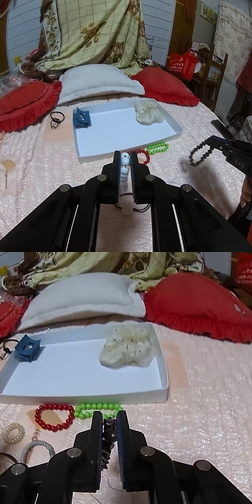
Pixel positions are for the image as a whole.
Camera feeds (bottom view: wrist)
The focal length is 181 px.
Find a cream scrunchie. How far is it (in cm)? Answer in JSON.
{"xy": [128, 347], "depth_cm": 34.8}
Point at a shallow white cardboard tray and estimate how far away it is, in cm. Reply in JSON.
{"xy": [80, 397], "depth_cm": 28.1}
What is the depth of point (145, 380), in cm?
32.2
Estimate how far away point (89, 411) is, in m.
0.29
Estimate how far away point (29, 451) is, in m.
0.24
